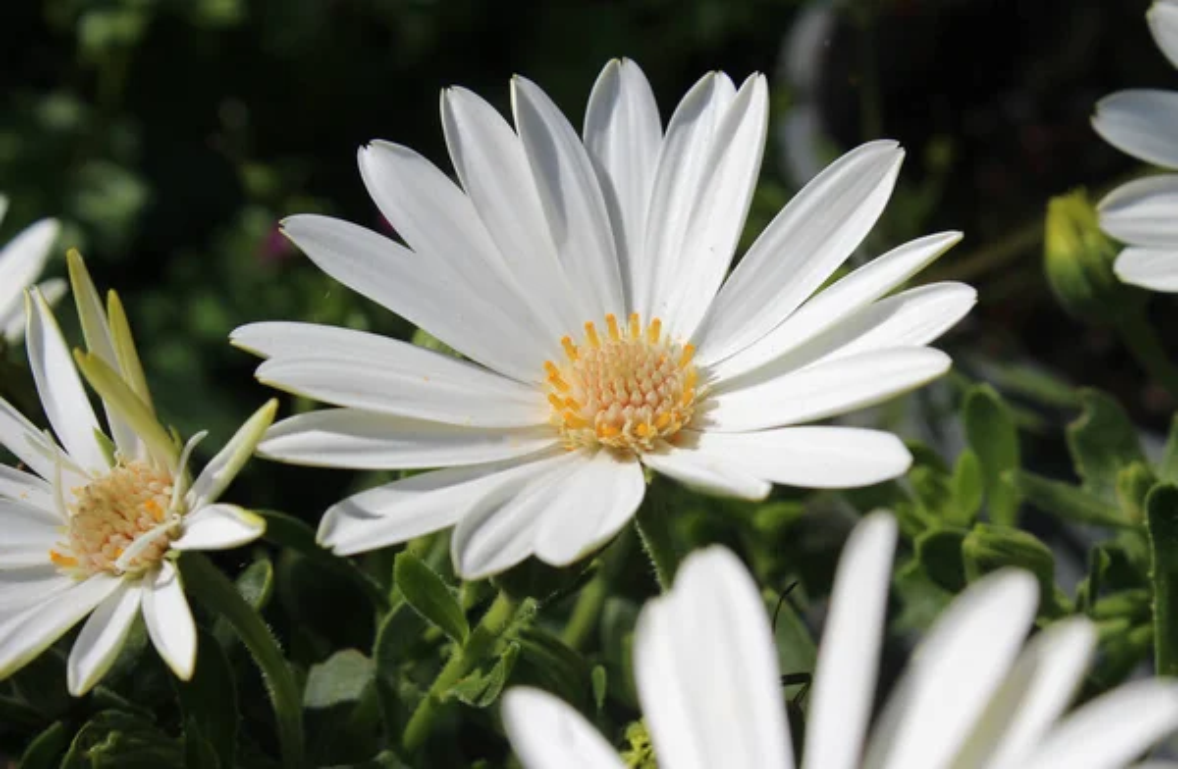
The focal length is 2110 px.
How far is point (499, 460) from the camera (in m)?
0.18
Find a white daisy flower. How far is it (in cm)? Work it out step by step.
Position in the image: (599, 326)
Opposite edges: (264, 379), (953, 238)
Apparent size = √((953 − 264)² + (379 − 238)²) = 703 px
Actual size ≈ 6.4 cm
Depth = focal length × actual size / apparent size = 2110 × 6.4 / 703 = 19.2 cm
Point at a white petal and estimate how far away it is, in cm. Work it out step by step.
Position in the image: (389, 377)
Opposite edges: (232, 338), (546, 412)
Apparent size = √((546 − 232)² + (412 − 338)²) = 323 px
Actual size ≈ 2.8 cm
Depth = focal length × actual size / apparent size = 2110 × 2.8 / 323 = 18.3 cm
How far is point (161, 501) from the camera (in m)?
0.18
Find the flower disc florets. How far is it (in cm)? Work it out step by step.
Position in the image: (623, 387)
Opposite edges: (548, 401), (696, 373)
Apparent size = √((696 − 548)² + (401 − 373)²) = 151 px
Actual size ≈ 1.4 cm
Depth = focal length × actual size / apparent size = 2110 × 1.4 / 151 = 19.6 cm
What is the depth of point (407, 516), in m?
0.17
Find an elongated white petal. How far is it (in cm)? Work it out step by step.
Position in the image: (393, 440)
Opposite edges: (267, 440), (554, 444)
Apparent size = √((554 − 267)² + (444 − 440)²) = 287 px
Actual size ≈ 2.4 cm
Depth = focal length × actual size / apparent size = 2110 × 2.4 / 287 = 17.6 cm
